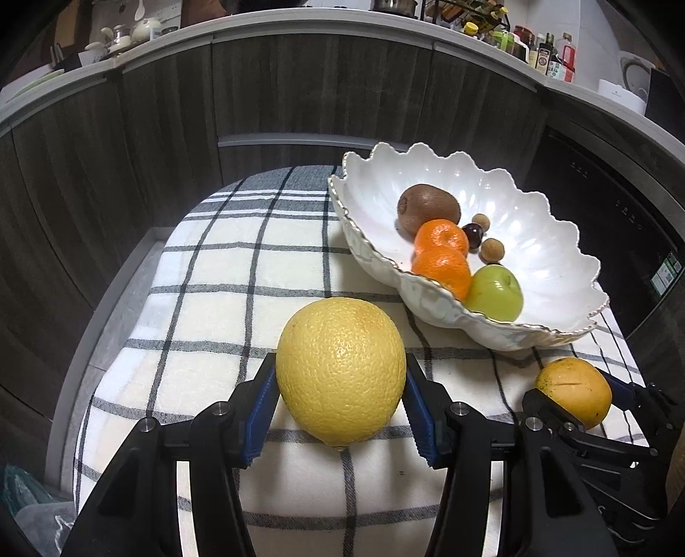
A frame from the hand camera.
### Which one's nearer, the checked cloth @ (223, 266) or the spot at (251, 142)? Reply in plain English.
From the camera's viewpoint, the closer of the checked cloth @ (223, 266) and the spot at (251, 142) is the checked cloth @ (223, 266).

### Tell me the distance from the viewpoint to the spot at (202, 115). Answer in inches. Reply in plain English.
From the viewpoint of this photo, the spot at (202, 115) is 22.5in away.

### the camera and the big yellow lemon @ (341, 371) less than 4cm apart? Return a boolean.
false

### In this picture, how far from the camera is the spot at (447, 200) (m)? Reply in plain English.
The camera is separated from the spot at (447, 200) by 0.223m.

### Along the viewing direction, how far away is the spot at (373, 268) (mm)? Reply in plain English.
The range from the camera to the spot at (373, 268) is 167mm.

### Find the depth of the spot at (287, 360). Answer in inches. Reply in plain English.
From where the picture was taken, the spot at (287, 360) is about 3.8in away.

